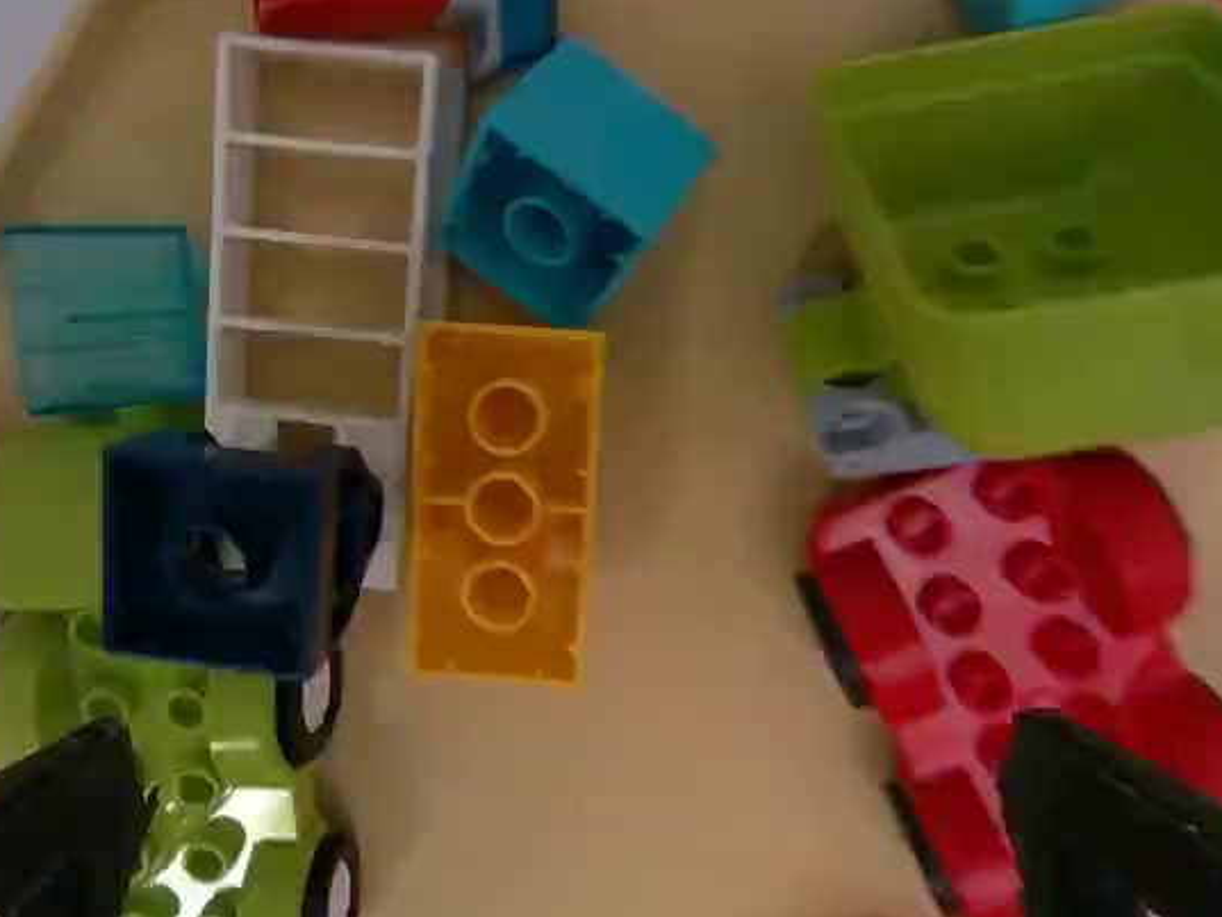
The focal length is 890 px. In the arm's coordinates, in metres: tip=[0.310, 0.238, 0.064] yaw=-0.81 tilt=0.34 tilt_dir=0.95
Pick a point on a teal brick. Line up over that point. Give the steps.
Teal brick: at (606, 137)
Going straight down, the gripper lands at: (598, 589)
Offset right in the picture ≈ 0.002 m
Offset up in the picture ≈ 0.076 m
Picture right, in the arm's axes = (cos(yaw), sin(yaw)) = (cos(-0.81), sin(-0.81)) = (0.689, -0.724)
Picture up, in the arm's axes = (-sin(yaw), cos(yaw)) = (0.724, 0.689)
Move = offset right × picture right + offset up × picture up = 0.002 × (0.689, -0.724) + 0.076 × (0.724, 0.689) = (0.056, 0.051) m
Goal = tip + move = (0.310, 0.238) + (0.056, 0.051) = (0.366, 0.289) m
Distance to move = √(0.056² + 0.051²) = 0.076 m
Lined up before the move (within 0.02 m)? 0.076 ≥ 0.02, so no
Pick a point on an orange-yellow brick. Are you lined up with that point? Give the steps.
Orange-yellow brick: at (504, 613)
Going straight down, the gripper lands at: (598, 589)
Offset right in the picture ≈ -0.017 m
Offset up in the picture ≈ -0.005 m
Picture right, in the arm's axes = (cos(yaw), sin(yaw)) = (cos(-0.81), sin(-0.81)) = (0.689, -0.724)
Picture up, in the arm's axes = (-sin(yaw), cos(yaw)) = (0.724, 0.689)
Move = offset right × picture right + offset up × picture up = -0.017 × (0.689, -0.724) + (-0.005) × (0.724, 0.689) = (-0.015, 0.009) m
Goal = tip + move = (0.310, 0.238) + (-0.015, 0.009) = (0.295, 0.247) m
Distance to move = √((-0.015)² + 0.009²) = 0.017 m
Lined up (within 0.02 m)? 0.017 < 0.02, so yes
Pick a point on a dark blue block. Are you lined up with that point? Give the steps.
Dark blue block: at (210, 626)
Going straight down, the gripper lands at: (598, 589)
Offset right in the picture ≈ -0.060 m
Offset up in the picture ≈ -0.001 m
Picture right, in the arm's axes = (cos(yaw), sin(yaw)) = (cos(-0.81), sin(-0.81)) = (0.689, -0.724)
Picture up, in the arm's axes = (-sin(yaw), cos(yaw)) = (0.724, 0.689)
Move = offset right × picture right + offset up × picture up = -0.060 × (0.689, -0.724) + (-0.001) × (0.724, 0.689) = (-0.042, 0.043) m
Goal = tip + move = (0.310, 0.238) + (-0.042, 0.043) = (0.268, 0.281) m
Distance to move = √((-0.042)² + 0.043²) = 0.060 m
Lined up (within 0.02 m)? 0.060 ≥ 0.02, so no
